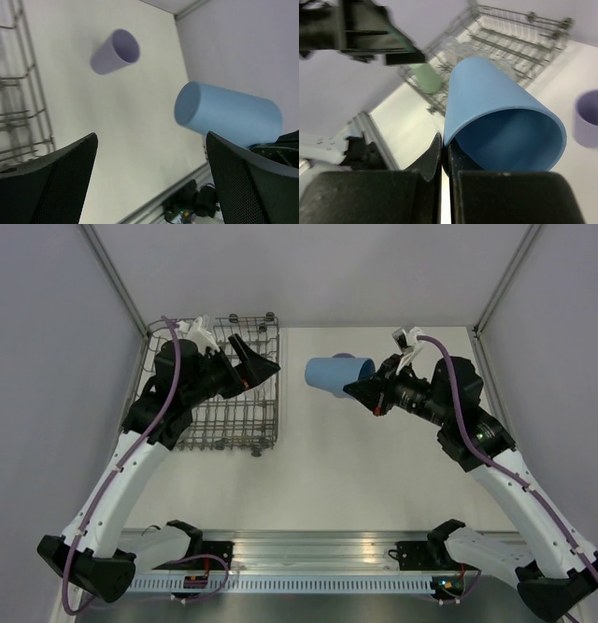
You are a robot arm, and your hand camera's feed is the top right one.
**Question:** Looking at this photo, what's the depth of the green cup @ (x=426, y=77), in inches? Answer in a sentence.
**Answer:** From where the picture was taken, the green cup @ (x=426, y=77) is about 25.0 inches away.

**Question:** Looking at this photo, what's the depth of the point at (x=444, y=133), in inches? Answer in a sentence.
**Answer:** From where the picture was taken, the point at (x=444, y=133) is about 5.1 inches away.

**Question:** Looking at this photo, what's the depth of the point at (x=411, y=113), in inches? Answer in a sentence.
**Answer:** From where the picture was taken, the point at (x=411, y=113) is about 27.6 inches away.

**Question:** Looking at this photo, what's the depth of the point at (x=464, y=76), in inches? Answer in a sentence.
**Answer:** From where the picture was taken, the point at (x=464, y=76) is about 6.9 inches away.

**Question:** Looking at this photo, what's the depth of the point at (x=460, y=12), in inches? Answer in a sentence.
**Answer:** From where the picture was taken, the point at (x=460, y=12) is about 33.3 inches away.

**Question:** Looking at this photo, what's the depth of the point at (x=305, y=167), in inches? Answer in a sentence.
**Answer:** From where the picture was taken, the point at (x=305, y=167) is about 30.3 inches away.

